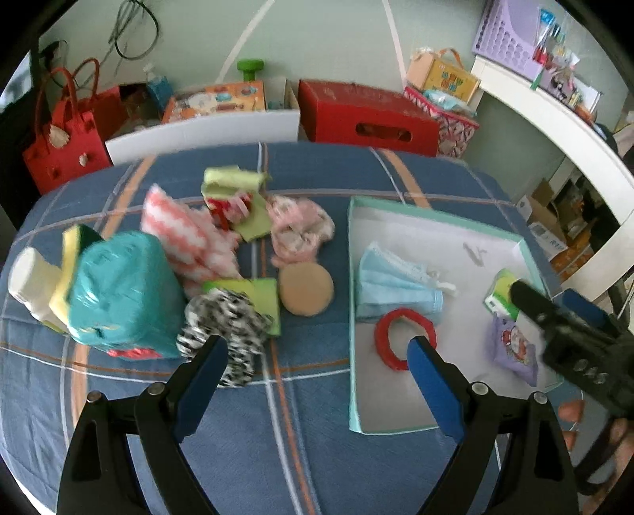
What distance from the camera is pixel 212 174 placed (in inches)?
9.61

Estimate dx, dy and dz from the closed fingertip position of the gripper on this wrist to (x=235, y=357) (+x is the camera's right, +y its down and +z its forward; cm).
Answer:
(-5.8, 2.6, 3.1)

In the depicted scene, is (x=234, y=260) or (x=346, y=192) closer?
(x=234, y=260)

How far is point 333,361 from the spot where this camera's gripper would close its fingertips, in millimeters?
76

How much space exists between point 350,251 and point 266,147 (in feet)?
0.852

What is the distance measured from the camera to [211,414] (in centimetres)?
15.5

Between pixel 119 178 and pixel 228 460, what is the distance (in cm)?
42.6

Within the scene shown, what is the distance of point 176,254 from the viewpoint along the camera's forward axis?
175 mm

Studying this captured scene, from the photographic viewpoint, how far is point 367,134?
0.476 meters

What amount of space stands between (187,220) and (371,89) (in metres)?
0.671

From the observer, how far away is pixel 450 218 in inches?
10.65

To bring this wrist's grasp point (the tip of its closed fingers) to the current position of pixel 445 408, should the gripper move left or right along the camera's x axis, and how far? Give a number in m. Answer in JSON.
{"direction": "right", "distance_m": 0.046}

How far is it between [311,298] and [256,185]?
0.134 m

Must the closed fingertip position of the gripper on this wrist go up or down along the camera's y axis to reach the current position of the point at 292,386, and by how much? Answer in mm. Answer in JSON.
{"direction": "down", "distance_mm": 56}

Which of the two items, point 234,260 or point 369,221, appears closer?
point 234,260

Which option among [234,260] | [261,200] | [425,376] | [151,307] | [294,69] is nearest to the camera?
[425,376]

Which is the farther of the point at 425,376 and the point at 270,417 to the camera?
the point at 270,417

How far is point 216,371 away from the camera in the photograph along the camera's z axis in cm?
9.2

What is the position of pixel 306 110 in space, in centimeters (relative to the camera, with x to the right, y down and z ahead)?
(-2.2, -39.0, 49.2)

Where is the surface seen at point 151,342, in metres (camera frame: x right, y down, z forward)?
(-0.107, 0.046, 0.128)

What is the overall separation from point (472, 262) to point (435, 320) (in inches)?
4.64

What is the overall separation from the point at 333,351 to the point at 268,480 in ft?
0.405

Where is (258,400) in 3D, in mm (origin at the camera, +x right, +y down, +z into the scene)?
(-45, 100, 168)

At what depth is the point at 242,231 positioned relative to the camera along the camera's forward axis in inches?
9.64

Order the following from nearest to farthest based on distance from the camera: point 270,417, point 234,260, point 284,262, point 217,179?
point 270,417 < point 234,260 < point 284,262 < point 217,179

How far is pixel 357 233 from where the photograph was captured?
26.5 centimetres

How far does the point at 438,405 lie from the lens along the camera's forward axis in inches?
2.85
